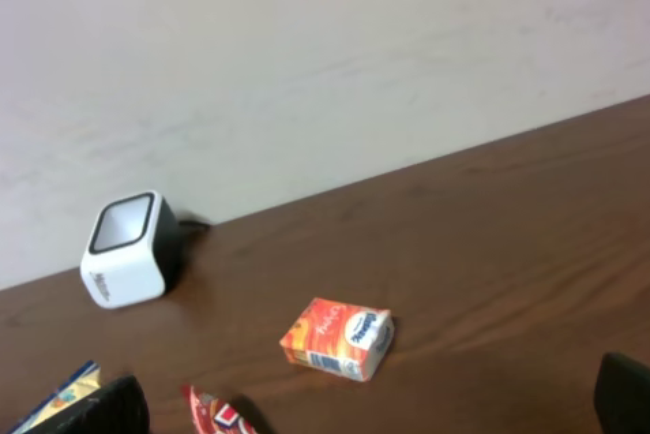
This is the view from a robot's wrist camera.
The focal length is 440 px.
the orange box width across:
51 millimetres
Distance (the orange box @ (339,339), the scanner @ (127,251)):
283 millimetres
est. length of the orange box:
75 millimetres
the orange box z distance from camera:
316 millimetres
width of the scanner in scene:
132 millimetres
